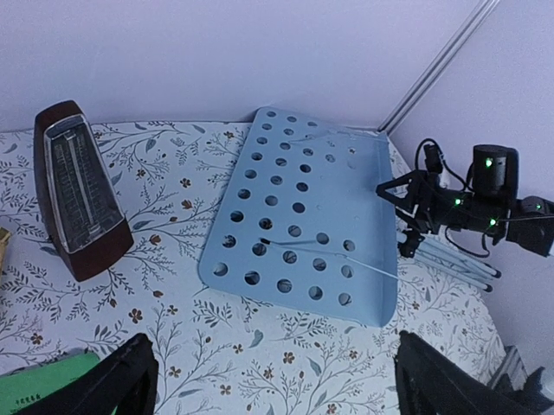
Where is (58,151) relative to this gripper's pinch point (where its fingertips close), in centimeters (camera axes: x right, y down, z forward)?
(-16.6, -9.2, 8.9)

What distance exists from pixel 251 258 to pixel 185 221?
0.11 meters

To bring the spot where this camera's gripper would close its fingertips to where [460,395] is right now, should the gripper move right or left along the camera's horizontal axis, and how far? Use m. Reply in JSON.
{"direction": "right", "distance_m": 0.046}

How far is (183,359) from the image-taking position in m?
0.30

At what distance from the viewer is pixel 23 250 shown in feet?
0.91

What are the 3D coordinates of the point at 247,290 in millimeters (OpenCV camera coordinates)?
(-35, 110, 364)

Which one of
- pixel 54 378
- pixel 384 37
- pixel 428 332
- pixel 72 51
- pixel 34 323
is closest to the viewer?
pixel 54 378

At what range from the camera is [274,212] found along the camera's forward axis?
0.44 m

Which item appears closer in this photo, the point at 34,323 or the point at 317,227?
the point at 34,323

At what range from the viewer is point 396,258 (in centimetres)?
40.2

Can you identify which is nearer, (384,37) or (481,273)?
(384,37)

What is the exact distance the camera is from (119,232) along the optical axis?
0.993 feet

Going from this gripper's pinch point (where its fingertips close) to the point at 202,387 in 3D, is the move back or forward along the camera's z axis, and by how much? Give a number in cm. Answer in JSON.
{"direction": "forward", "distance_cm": 19.3}

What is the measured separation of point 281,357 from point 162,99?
1.456 ft

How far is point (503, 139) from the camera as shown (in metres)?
0.55

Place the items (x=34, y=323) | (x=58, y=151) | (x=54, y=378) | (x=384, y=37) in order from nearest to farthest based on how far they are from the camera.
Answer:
(x=58, y=151) < (x=54, y=378) < (x=34, y=323) < (x=384, y=37)

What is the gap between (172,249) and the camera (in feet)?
1.22

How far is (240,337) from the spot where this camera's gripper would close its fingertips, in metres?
0.28

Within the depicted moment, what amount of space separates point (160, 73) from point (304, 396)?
20.33 inches

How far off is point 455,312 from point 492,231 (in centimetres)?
27.7

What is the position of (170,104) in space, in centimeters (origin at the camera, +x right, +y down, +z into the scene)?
(-18.3, -17.6, 47.9)

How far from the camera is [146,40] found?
1.177ft

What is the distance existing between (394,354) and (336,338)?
0.12 meters

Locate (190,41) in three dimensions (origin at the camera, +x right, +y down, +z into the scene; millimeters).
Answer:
(-128, -248, 394)

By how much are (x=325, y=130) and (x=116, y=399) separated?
0.57m

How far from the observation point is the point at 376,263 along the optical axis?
16.44 inches
